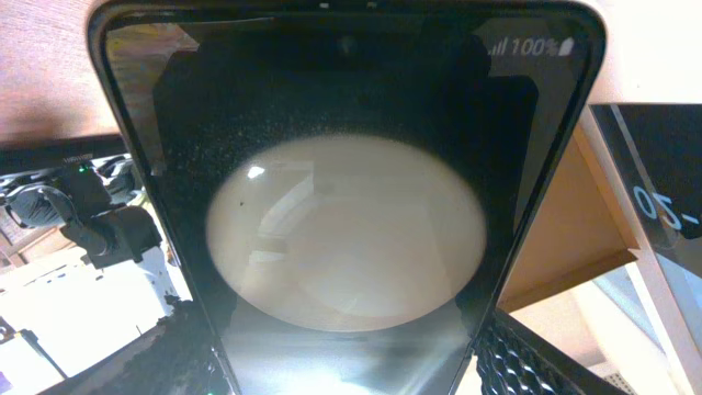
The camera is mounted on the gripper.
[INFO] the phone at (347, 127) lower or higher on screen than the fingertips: higher
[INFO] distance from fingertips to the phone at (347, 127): 5.7 centimetres
